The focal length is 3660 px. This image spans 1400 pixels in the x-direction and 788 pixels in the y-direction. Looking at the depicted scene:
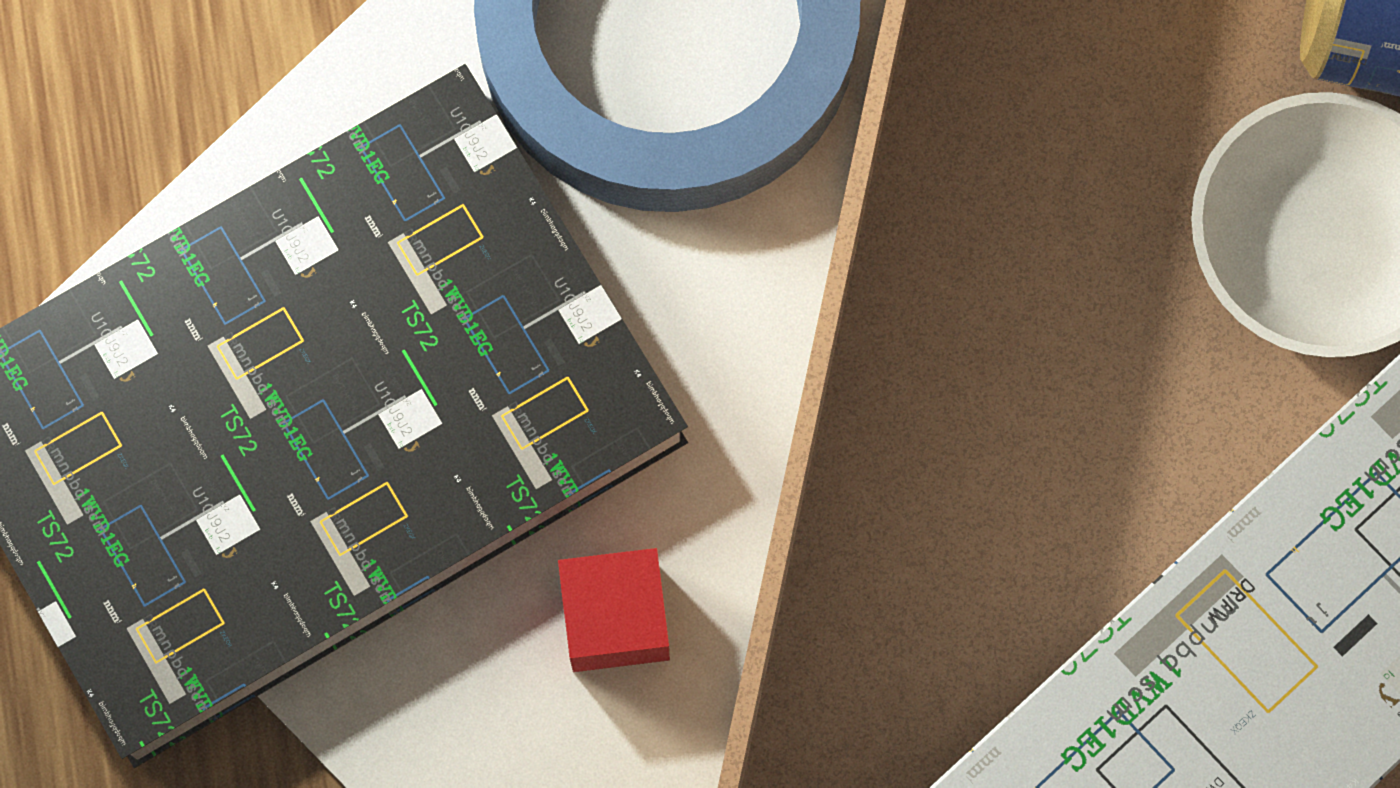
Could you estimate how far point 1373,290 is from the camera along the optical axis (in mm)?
1026

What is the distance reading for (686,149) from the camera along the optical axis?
101.8 cm

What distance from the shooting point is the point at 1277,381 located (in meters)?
1.025

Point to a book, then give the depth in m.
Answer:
(310, 414), 1.003 m

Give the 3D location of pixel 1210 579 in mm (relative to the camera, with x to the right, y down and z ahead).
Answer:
(132, 48, 943)

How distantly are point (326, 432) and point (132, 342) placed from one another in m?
0.060

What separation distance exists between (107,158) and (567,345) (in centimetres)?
14.9

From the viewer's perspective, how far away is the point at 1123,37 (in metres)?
1.047

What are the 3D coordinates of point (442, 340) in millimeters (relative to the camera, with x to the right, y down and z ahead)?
(-71, -15, 1007)

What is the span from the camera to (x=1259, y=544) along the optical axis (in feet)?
3.100

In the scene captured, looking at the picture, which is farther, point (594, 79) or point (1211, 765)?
point (594, 79)

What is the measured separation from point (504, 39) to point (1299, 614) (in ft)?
0.899

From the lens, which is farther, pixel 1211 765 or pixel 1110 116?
pixel 1110 116

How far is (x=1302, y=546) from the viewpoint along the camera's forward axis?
945mm

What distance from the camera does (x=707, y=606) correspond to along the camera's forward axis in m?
1.015

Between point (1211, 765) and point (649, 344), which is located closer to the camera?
point (1211, 765)

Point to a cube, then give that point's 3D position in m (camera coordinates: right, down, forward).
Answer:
(614, 610), at (-0.023, 0.058, 0.987)

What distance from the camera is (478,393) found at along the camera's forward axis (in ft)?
3.295

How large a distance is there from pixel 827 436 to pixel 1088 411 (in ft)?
0.241
